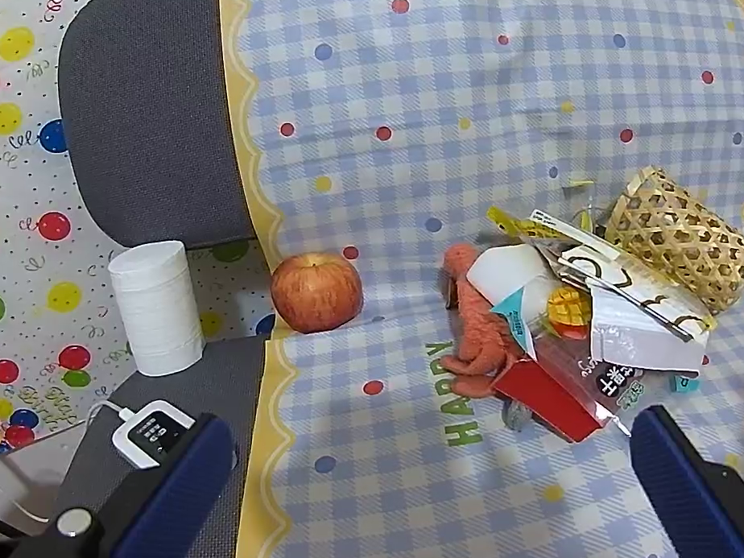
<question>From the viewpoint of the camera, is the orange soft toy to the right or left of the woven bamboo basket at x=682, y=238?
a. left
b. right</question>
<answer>a</answer>
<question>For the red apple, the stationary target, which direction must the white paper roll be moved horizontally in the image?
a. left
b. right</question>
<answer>b</answer>
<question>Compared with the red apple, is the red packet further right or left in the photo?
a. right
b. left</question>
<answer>a</answer>
